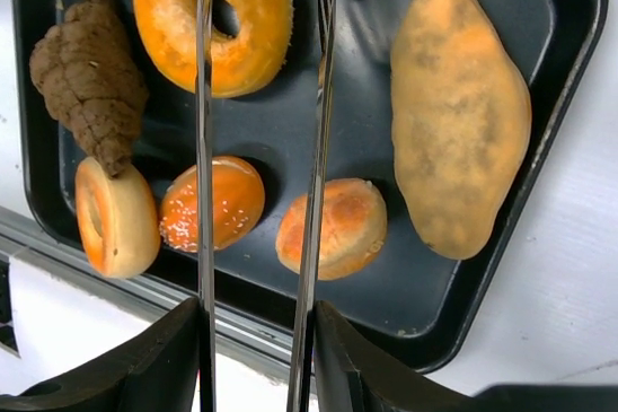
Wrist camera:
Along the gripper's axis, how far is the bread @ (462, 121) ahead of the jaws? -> approx. 95 mm
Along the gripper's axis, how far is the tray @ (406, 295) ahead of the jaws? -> approx. 80 mm
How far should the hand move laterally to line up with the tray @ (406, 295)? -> right 90 mm
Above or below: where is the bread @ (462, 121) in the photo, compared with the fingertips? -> above
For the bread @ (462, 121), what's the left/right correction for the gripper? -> right 92 mm
